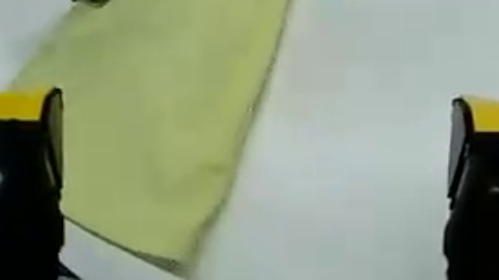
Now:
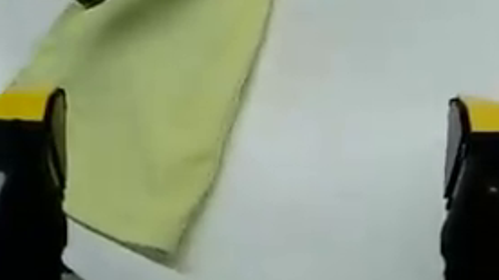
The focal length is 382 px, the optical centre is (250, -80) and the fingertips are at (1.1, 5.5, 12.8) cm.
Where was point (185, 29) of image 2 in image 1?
[194, 37]
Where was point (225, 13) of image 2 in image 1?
[236, 24]
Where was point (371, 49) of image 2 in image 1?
[383, 67]
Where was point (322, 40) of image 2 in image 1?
[335, 56]
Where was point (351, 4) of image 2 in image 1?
[364, 21]
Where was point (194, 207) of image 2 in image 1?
[207, 218]
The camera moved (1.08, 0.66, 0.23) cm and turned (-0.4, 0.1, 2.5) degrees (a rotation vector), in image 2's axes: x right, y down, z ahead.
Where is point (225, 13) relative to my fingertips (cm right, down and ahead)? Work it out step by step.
Match in image 1: (236, 24)
Lens distortion: small
Corrected for the turn = (236, 24) rotated by (0.4, -0.1, -2.5) degrees = (240, 22)
Parallax in x = 240 − 225 = 15 px
Pixels from centre = 240 − 250 = -10 px
Depth = (focal length × move right − pixels from centre × move ahead) ÷ parallax = (382 × 1.08 − (-10) × 0.23) ÷ 15 = (412.56 − (-2.3)) ÷ 15 = 414.86 ÷ 15 = 27.7 cm
Right of the camera ≈ -1.9 cm
Down from the camera ≈ 6.9 cm
From the fingertips = (right, down, depth) − fingertips = (-1.9, 6.9, 27.7) − (1.1, 5.5, 12.8) = (-3.0, 1.4, 14.9) cm
Between the fingers? no
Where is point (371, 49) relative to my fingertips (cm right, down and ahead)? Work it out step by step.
Match in image 1: (383, 67)
Lens distortion: too large to triangulate
Depth by eye ≈ 17.3 cm
Right of the camera ≈ 5.9 cm
Down from the camera ≈ 6.3 cm
From the fingertips = (right, down, depth) − fingertips = (5.9, 6.3, 17.3) − (1.1, 5.5, 12.8) = (4.8, 0.8, 4.5) cm
Between the fingers? no
